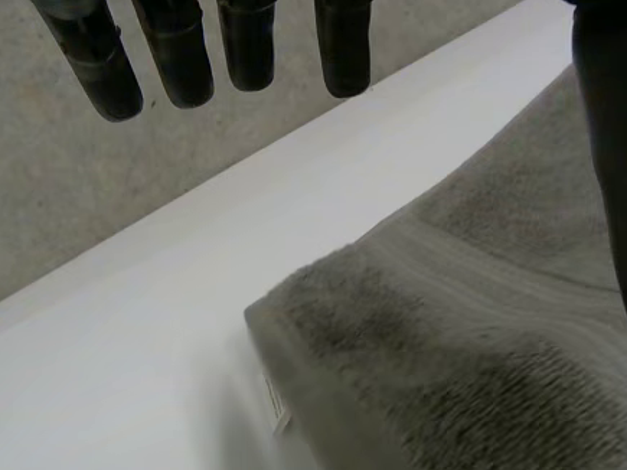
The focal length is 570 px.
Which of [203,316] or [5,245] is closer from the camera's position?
[203,316]

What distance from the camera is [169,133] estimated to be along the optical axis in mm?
646

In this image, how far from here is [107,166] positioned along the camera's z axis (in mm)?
634

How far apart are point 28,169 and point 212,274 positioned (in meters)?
0.281

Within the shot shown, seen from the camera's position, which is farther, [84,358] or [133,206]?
[133,206]

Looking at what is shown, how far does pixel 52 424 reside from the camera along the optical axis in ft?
1.224

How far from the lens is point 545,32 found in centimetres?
61.0

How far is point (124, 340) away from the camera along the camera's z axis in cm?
42.6

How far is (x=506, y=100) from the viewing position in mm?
498

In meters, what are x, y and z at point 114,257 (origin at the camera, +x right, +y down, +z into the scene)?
(-0.200, 0.023, 0.586)

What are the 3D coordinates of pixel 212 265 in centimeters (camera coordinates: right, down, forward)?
(-8.2, 2.6, 47.0)

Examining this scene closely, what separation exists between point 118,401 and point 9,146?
35.4 centimetres

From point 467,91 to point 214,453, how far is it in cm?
41.8

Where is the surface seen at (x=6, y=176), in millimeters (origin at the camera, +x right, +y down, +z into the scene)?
(-313, -59, 604)

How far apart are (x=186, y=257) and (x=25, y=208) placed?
22.7 centimetres

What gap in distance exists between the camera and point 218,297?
422 mm

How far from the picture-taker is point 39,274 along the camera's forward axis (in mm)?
635

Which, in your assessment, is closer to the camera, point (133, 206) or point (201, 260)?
point (201, 260)

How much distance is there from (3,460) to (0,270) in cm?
31.6

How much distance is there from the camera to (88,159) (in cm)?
62.6

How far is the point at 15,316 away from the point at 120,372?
235mm
